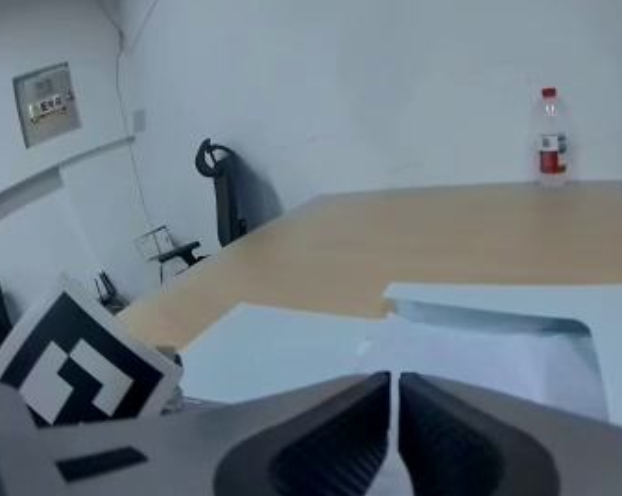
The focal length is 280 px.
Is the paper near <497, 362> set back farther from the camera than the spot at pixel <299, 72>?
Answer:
no
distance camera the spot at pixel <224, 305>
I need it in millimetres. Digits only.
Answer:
517
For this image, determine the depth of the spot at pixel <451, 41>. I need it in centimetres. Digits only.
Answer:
52.0
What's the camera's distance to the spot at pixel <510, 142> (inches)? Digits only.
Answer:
21.3
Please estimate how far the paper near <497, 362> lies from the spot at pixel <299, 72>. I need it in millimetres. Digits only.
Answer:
1015
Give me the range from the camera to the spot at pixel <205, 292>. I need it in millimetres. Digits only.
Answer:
601
